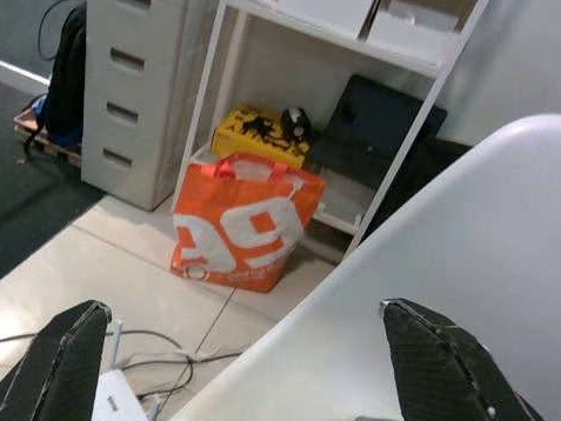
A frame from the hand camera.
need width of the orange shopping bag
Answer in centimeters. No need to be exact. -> The orange shopping bag is roughly 29cm across.
